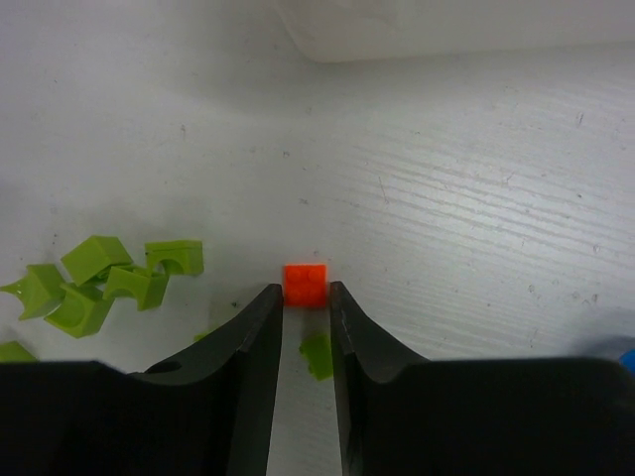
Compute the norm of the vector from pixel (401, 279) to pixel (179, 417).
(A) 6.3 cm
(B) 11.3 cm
(B) 11.3 cm
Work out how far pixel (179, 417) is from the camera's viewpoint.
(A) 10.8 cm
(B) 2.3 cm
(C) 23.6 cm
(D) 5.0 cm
(D) 5.0 cm
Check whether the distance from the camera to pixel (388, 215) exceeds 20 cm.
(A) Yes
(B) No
(B) No
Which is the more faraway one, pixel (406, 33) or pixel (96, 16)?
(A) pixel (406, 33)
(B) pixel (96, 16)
(B) pixel (96, 16)
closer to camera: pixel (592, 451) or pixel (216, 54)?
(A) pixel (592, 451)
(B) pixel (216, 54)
(A) pixel (592, 451)
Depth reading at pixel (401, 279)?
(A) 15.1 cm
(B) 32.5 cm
(A) 15.1 cm
